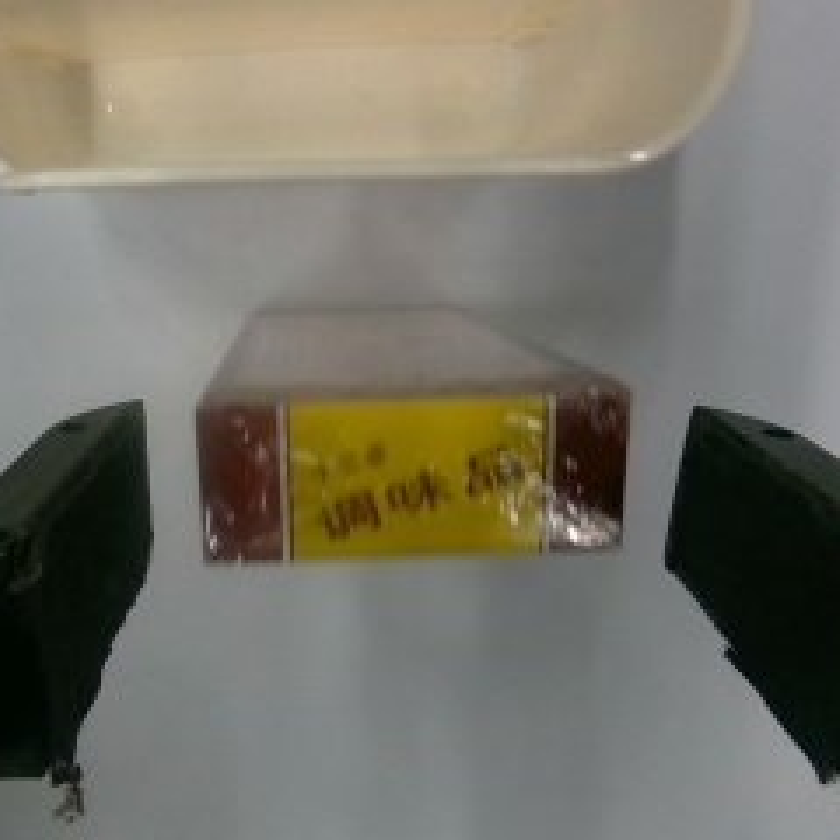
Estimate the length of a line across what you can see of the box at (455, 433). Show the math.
True span ≈ 5.7 cm
Endpoints: (197, 439), (628, 429)
Span in pixels = √((628 - 197)² + (439 - 429)²) = 431 px
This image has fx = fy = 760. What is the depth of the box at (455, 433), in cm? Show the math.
Distance from the camera = focal length × true span / span in pixels = 760 × 5.7 / 431 = 10.1 cm
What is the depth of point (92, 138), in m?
0.202
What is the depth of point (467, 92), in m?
0.204
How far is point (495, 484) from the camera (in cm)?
10.3
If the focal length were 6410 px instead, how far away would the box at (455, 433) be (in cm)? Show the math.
Distance from the camera = focal length × true span / span in pixels = 6410 × 5.7 / 431 = 84.8 cm
